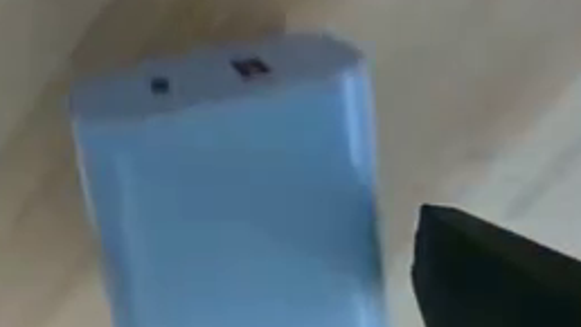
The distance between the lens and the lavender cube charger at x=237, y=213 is 10.3 centimeters.
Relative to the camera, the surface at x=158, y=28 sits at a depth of 11.8 centimeters.
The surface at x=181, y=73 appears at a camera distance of 11.0 centimeters.
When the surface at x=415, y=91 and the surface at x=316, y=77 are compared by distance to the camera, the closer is the surface at x=316, y=77.
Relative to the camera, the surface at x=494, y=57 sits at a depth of 13.9 centimeters.
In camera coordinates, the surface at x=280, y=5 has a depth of 12.3 centimeters.
